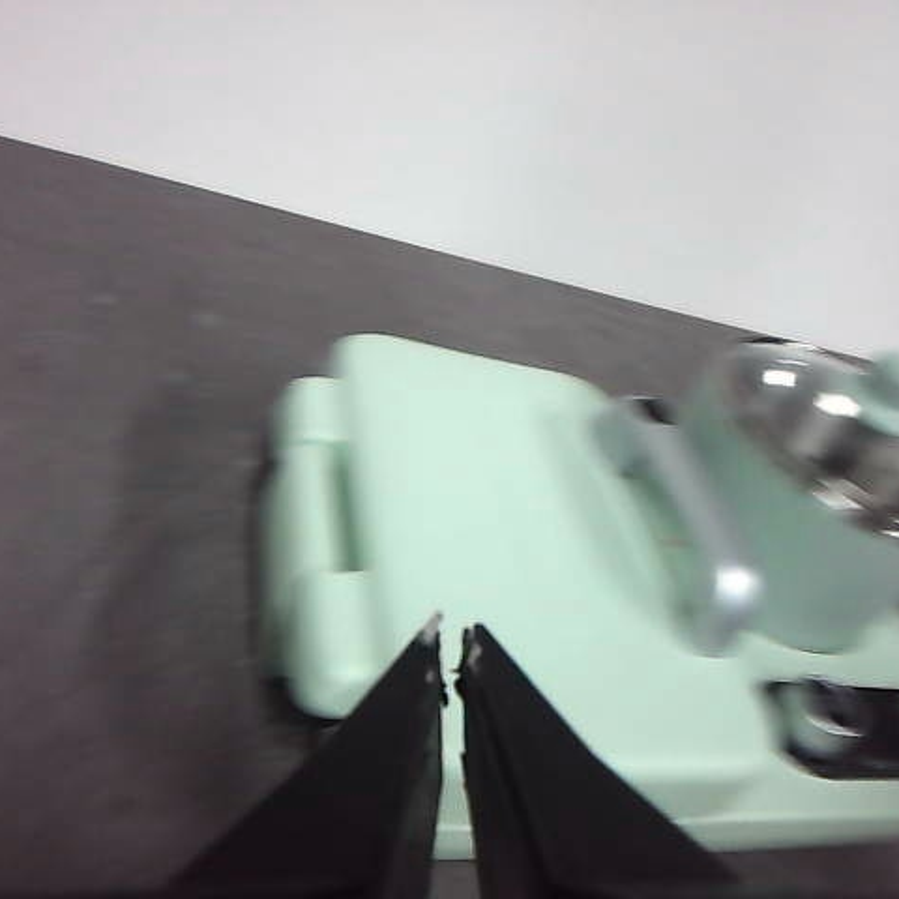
Which direction and how far sideways to align the fingertips with the lid at (x=843, y=426) in centimetres? Answer in a sentence. It comes to 19.5 cm right.
How far away from the viewer does the lid at (x=843, y=426) sit in centimetres? Tell me briefly. About 42.9 cm.
